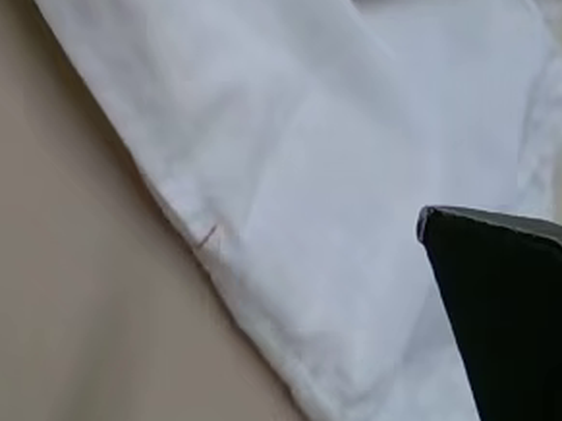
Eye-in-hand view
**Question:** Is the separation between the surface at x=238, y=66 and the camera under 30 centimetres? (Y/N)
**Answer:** Y.

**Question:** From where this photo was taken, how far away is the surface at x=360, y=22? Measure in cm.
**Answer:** That's 28.8 centimetres.

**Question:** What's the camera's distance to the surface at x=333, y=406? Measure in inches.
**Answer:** It's about 9.3 inches away.

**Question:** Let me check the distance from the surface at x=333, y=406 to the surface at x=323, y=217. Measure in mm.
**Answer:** About 57 millimetres.

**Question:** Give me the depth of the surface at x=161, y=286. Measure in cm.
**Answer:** It's 19.8 centimetres away.

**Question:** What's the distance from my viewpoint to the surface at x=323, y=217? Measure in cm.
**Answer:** Roughly 24.6 centimetres from the viewpoint.

